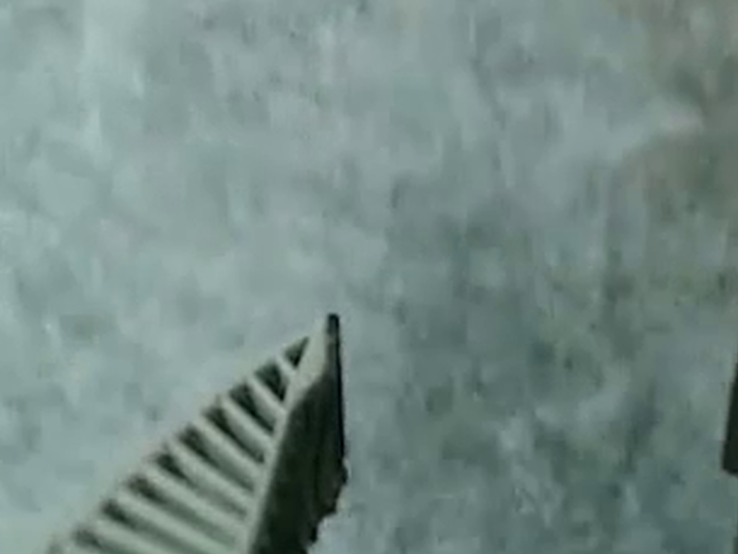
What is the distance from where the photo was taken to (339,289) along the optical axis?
0.524 ft

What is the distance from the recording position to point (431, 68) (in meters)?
0.162

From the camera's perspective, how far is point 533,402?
0.157 meters

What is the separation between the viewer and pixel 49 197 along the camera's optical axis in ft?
0.533

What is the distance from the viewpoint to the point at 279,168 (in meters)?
0.161

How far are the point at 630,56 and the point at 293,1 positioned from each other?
0.052m

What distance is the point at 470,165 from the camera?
0.525 feet

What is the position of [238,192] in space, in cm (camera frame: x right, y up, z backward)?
(-1.9, 1.2, -16.1)

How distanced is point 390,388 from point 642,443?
0.036 m

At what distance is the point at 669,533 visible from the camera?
0.508 ft

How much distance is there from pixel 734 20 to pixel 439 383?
7.0 cm

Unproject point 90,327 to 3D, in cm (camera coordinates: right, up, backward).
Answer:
(-3.9, -0.7, -16.1)

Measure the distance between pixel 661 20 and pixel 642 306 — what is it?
4.3 cm

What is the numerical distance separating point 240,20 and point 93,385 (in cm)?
5.7

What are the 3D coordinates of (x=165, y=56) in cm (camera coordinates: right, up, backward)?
(-3.0, 3.3, -16.4)

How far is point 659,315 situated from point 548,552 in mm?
37

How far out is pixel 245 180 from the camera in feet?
0.530

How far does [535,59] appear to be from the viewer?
16.2 centimetres
